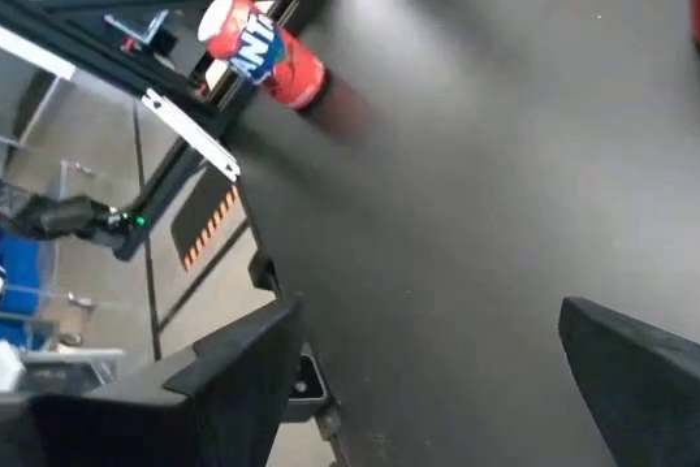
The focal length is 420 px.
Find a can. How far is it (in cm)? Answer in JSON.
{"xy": [267, 56], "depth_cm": 42.7}
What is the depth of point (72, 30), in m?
0.452
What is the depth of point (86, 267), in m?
3.412
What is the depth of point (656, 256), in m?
0.224
